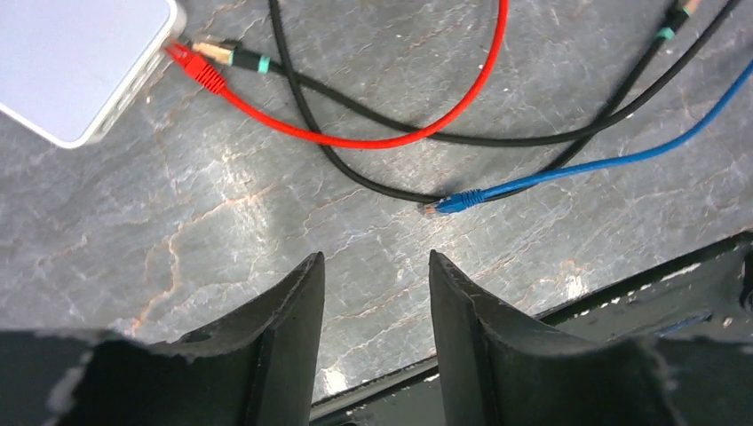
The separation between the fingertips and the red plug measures 16.4 centimeters.
